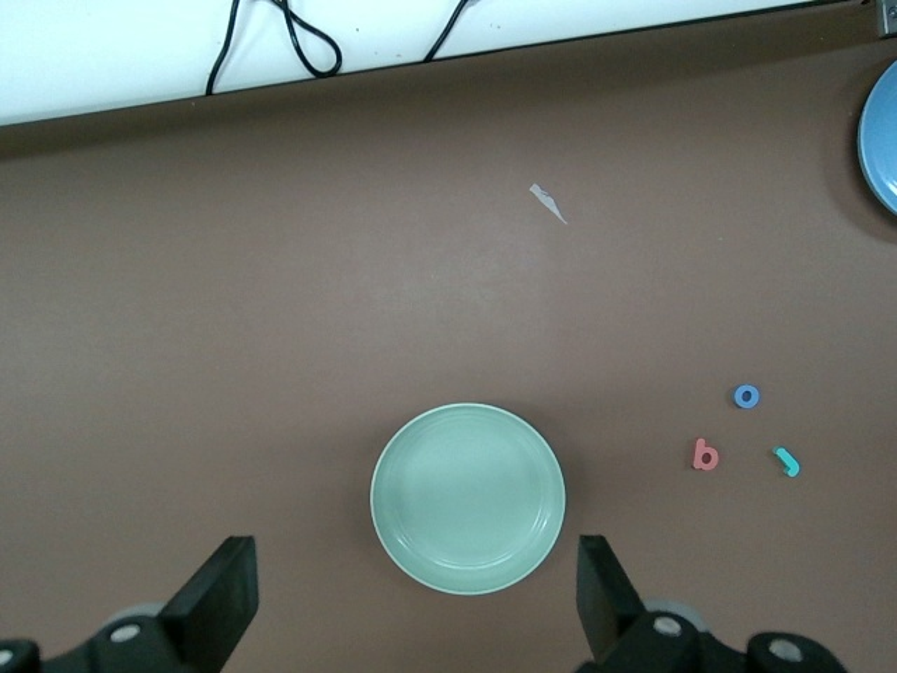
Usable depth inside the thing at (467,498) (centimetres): 1.9
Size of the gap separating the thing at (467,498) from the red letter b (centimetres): 14.2
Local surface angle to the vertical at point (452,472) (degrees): 89
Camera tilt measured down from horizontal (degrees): 88
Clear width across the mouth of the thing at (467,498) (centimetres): 18.5
